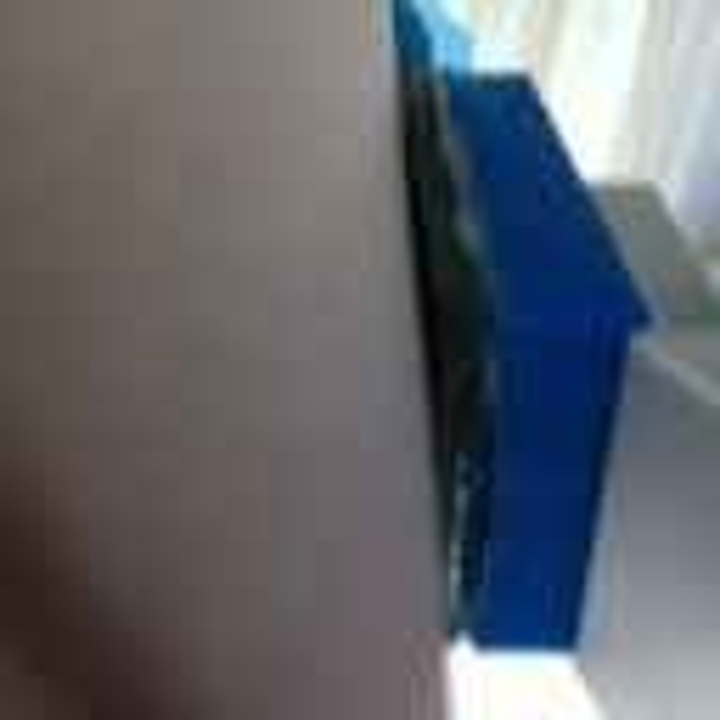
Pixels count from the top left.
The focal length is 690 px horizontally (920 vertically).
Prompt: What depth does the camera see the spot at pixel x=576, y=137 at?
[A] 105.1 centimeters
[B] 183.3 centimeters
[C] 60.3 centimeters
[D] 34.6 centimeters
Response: C

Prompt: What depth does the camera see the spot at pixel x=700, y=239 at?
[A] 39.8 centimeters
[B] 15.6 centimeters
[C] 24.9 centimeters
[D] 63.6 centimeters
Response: D

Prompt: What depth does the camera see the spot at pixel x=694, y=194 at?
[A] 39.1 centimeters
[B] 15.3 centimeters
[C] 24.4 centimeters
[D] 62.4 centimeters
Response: D

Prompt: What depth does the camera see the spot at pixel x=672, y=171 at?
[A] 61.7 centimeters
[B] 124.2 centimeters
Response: A

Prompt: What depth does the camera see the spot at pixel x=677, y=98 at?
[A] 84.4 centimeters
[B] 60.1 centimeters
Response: B

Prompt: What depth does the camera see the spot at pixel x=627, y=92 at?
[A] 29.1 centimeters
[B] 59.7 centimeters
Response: B

